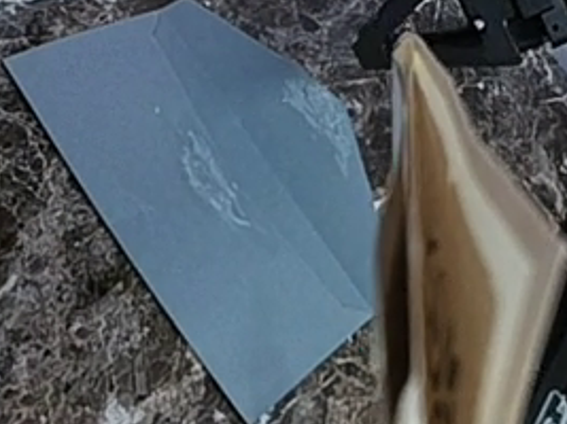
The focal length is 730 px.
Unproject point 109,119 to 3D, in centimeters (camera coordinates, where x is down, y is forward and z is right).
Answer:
(-4.8, 36.8, -9.0)

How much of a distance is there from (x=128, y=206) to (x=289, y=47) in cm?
17.8

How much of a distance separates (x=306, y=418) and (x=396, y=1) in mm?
211

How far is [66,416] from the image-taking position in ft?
0.958

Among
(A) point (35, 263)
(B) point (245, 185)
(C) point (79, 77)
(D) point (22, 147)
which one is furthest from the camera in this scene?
(B) point (245, 185)

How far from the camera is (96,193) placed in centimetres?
34.5

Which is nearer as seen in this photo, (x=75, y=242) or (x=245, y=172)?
(x=75, y=242)

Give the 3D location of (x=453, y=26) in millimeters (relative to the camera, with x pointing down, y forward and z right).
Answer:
(-161, 599, 141)

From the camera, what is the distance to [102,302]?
326mm

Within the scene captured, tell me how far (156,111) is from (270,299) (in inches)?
4.61

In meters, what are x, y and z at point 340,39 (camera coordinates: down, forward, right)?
(-0.122, 0.504, 0.038)

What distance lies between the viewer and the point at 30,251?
0.317 metres

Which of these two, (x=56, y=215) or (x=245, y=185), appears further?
(x=245, y=185)

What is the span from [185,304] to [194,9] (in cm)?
19.1

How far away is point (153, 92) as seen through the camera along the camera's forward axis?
1.279 feet

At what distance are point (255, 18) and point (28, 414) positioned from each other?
0.946 feet

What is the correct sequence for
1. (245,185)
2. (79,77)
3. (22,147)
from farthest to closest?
(245,185) > (79,77) > (22,147)

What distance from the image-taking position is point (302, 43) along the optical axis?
1.574ft

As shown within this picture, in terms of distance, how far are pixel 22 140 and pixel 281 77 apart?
0.172m

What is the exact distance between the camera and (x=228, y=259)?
0.369 metres

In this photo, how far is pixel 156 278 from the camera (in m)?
0.343

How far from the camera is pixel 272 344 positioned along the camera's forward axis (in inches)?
14.20

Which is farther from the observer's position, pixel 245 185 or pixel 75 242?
pixel 245 185
